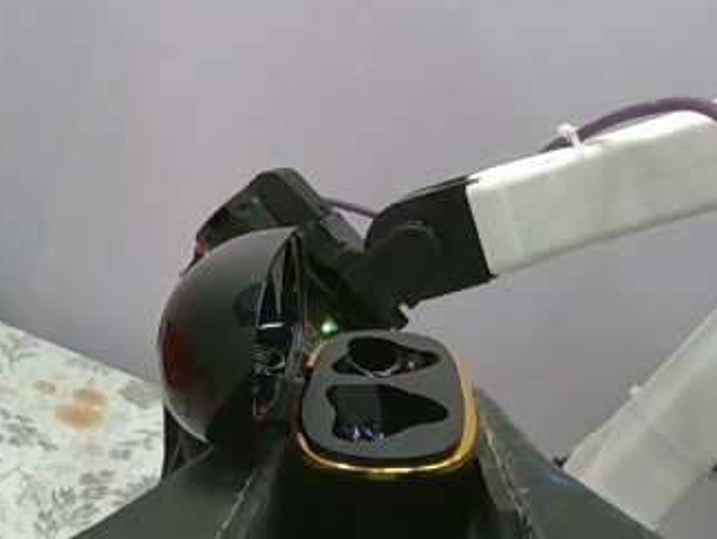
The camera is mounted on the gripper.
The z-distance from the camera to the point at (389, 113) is 0.79 m.
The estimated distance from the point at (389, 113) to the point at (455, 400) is 0.69 m.
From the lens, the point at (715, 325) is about 0.47 m away.
